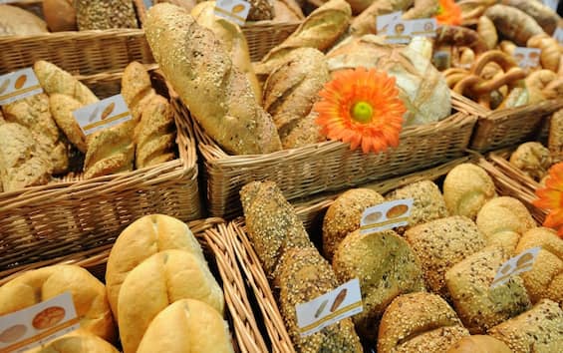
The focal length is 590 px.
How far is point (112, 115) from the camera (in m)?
0.628
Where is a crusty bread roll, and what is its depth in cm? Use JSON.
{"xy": [377, 273], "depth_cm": 56.1}
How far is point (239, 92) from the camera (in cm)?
63.9
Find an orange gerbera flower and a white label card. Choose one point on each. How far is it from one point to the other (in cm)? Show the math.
Orange gerbera flower: at (361, 110), depth ≈ 67.7 cm
White label card: at (329, 308), depth ≈ 49.5 cm
Offset in the image plane ≈ 19.4 cm
Depth offset = 67.7 - 49.5 = 18.2 cm
Straight-line distance = sqrt(offset in the image plane^2 + depth offset^2) = sqrt(19.4^2 + 18.2^2) = 26.6 cm
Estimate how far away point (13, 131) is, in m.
0.612
